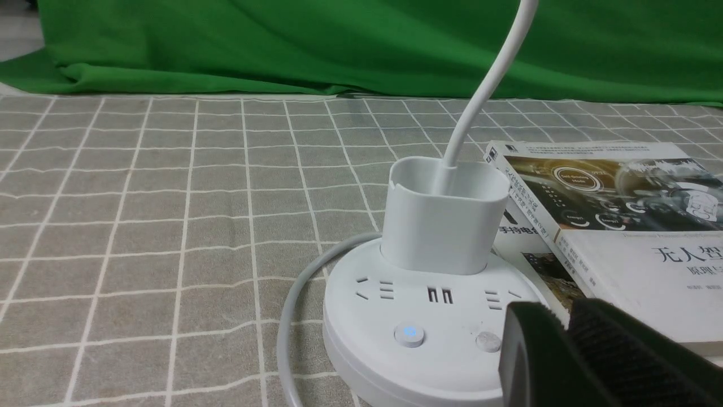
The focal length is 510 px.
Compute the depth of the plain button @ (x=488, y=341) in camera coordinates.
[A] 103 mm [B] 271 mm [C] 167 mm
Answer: [B] 271 mm
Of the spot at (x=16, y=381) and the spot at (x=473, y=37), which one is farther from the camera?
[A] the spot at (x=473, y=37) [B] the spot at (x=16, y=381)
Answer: [A] the spot at (x=473, y=37)
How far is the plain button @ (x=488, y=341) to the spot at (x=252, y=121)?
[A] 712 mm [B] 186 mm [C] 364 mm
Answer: [C] 364 mm
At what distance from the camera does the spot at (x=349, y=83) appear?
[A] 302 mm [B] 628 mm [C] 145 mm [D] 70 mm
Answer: [B] 628 mm
